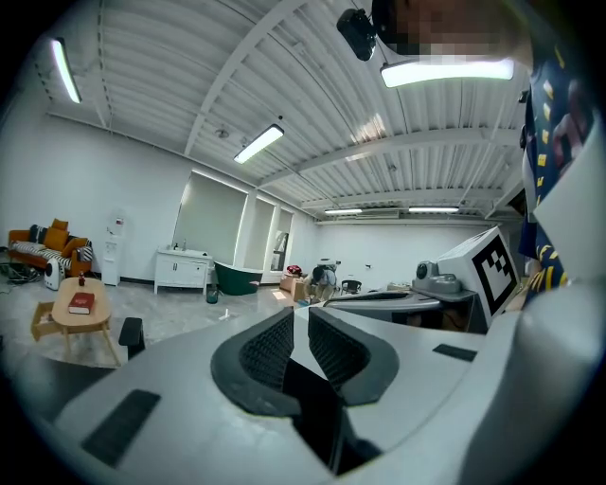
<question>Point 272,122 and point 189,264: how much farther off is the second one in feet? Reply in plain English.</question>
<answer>Compared with point 272,122, point 189,264 is farther from the lens by 1.8 feet.</answer>
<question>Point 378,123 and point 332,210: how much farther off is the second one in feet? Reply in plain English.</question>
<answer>Compared with point 378,123, point 332,210 is farther from the lens by 9.2 feet.</answer>
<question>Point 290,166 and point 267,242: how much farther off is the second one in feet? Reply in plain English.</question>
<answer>Compared with point 290,166, point 267,242 is farther from the lens by 5.1 feet.</answer>
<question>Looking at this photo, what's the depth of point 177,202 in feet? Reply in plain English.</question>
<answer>Seen from the camera, point 177,202 lies at a depth of 8.0 feet.</answer>
